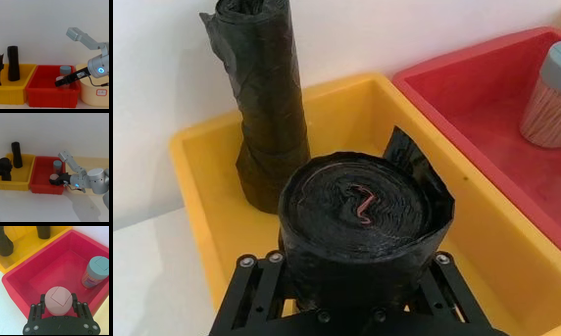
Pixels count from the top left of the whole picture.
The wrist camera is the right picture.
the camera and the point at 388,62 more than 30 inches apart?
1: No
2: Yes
1
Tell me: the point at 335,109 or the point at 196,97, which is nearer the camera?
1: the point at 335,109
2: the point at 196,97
2
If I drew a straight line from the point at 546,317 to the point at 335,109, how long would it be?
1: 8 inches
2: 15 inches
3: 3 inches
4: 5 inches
1
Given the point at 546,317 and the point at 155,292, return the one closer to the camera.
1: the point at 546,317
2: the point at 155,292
1
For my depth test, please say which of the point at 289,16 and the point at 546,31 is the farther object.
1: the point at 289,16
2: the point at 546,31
2
